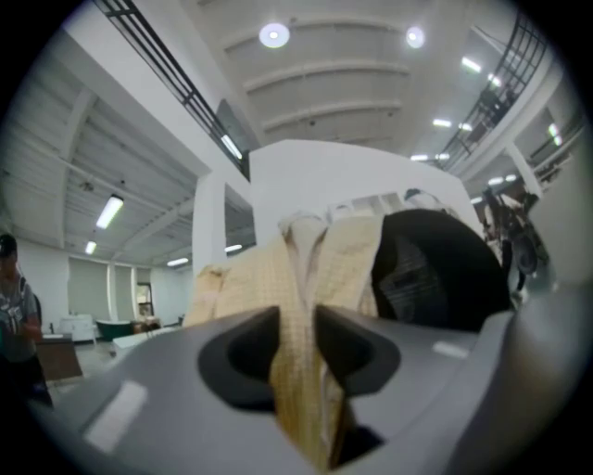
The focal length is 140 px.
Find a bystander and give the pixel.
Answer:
(14,306)

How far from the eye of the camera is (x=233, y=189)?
68.67 inches

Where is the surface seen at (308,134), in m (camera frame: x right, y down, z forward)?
(0.399, -3.908, 4.583)

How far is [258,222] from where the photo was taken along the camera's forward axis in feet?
7.060

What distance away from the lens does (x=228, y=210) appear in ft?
7.674

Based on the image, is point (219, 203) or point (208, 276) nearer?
point (208, 276)

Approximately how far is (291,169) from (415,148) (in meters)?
5.355

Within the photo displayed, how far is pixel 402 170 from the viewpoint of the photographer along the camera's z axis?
1915 mm

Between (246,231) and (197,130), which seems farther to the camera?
(246,231)

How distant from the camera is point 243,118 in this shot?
9.408 feet

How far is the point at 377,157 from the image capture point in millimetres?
2058

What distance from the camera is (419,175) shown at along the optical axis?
1836 mm

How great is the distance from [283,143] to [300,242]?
3.050 meters

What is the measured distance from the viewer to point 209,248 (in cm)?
108.3

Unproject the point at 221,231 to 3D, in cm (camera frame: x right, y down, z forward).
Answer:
(-75.3, -6.7, 129.4)

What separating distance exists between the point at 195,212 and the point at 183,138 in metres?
0.733

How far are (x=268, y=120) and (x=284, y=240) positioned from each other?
5.511 meters

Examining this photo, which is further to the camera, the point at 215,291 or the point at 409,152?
the point at 409,152
